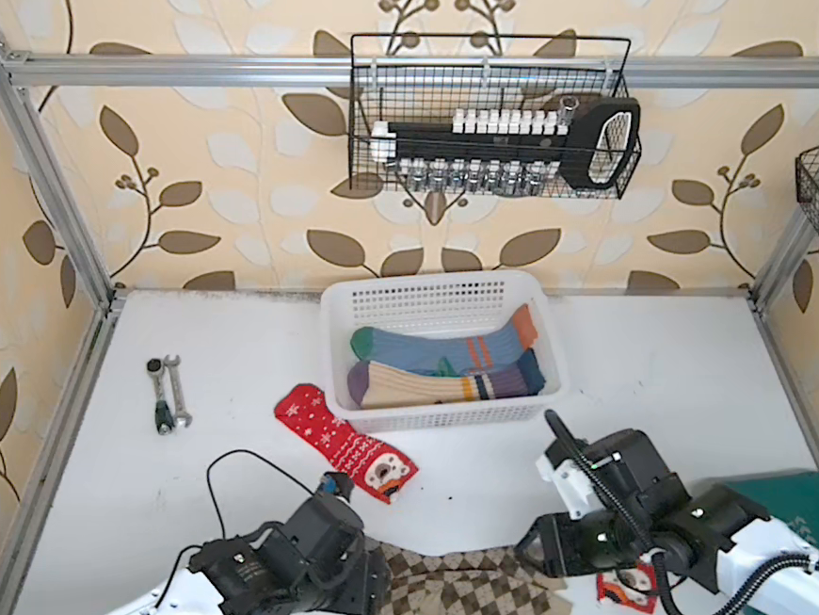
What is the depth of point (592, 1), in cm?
88.2
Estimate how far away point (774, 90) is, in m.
0.979
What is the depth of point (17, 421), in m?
1.004
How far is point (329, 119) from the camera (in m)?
0.995
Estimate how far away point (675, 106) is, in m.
0.997
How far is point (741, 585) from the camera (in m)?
0.530
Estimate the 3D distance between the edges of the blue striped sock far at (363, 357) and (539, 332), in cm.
28.1
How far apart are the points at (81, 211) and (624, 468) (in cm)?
94.2
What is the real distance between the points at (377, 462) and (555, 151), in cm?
48.7
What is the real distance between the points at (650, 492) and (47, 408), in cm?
92.8
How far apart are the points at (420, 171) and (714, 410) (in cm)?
59.6
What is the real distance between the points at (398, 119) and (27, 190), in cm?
57.9
